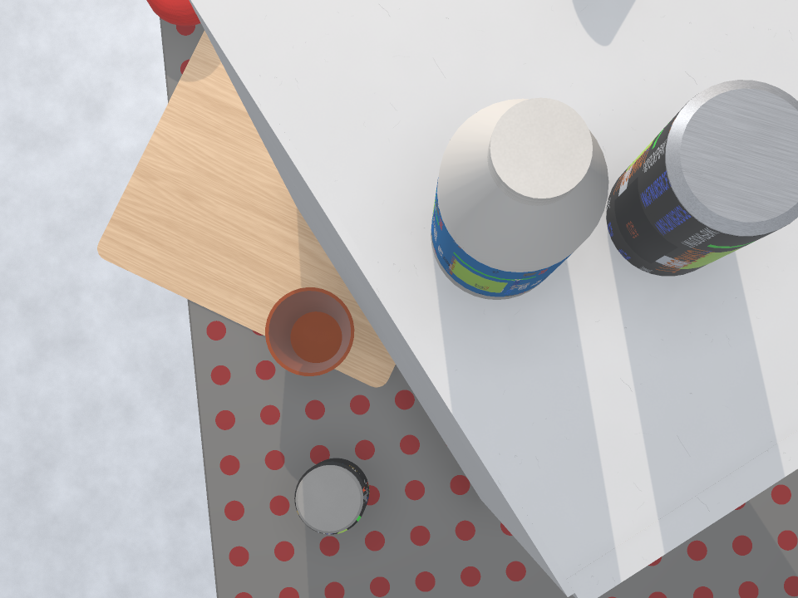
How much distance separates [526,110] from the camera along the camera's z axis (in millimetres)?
375

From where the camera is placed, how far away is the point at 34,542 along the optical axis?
71.14 inches

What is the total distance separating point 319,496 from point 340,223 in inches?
20.69

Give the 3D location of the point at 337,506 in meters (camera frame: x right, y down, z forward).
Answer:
(-0.051, 0.169, 1.042)

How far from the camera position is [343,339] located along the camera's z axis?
114.4cm

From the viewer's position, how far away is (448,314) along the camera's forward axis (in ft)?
1.81

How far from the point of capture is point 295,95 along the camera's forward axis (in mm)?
561

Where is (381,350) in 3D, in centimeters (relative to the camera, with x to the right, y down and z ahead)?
(-1.6, 4.7, 116.5)

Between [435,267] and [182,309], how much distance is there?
4.340 ft

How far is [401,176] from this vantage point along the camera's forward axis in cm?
55.8

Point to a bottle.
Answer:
(516, 196)

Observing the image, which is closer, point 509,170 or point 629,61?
point 509,170

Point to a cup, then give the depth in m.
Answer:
(309, 331), 1.163 m

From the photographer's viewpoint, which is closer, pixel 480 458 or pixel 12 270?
pixel 480 458

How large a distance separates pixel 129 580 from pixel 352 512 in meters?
0.86

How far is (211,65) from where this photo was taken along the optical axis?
1.19 meters

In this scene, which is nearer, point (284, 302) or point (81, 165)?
point (284, 302)

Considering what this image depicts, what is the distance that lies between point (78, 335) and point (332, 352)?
2.563ft

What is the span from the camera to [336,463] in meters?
1.06
